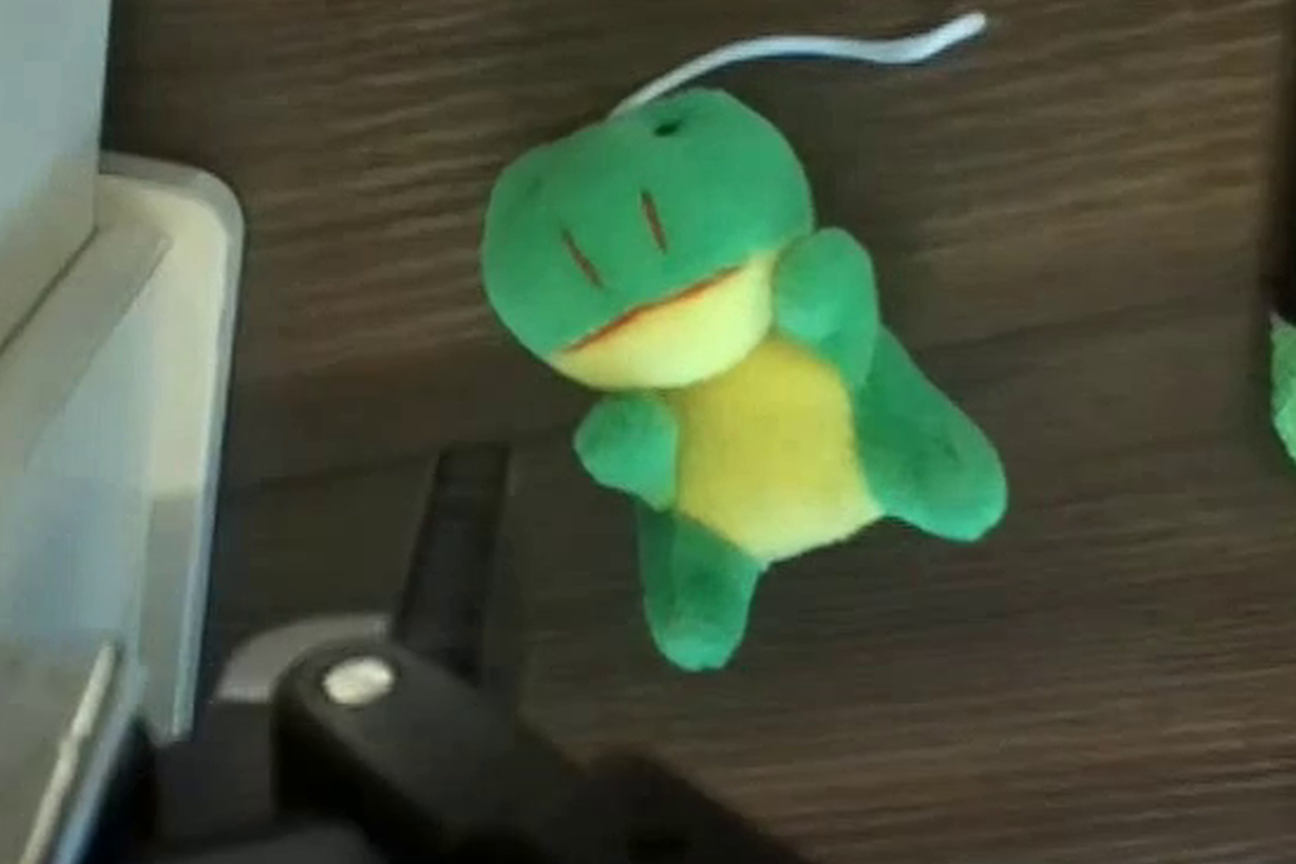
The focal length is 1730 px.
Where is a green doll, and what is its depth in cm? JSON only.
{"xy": [770, 428], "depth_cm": 20.3}
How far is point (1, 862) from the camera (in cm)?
9.8
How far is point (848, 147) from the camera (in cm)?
22.5
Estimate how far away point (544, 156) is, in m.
0.200
